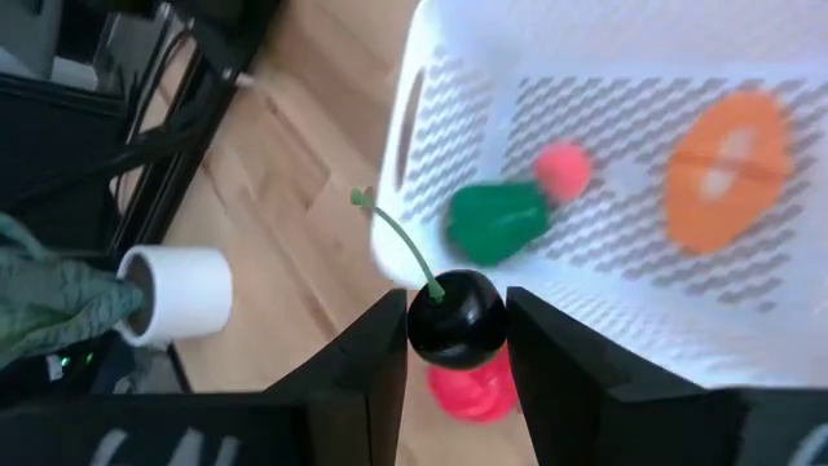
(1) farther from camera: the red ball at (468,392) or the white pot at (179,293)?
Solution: white pot
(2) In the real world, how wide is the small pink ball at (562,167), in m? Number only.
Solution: 0.03
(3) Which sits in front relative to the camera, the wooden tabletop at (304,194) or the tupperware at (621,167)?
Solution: tupperware
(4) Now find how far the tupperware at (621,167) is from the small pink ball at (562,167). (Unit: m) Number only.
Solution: 0.03
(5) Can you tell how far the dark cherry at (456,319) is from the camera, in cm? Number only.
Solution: 10
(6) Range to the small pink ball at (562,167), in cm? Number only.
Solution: 22
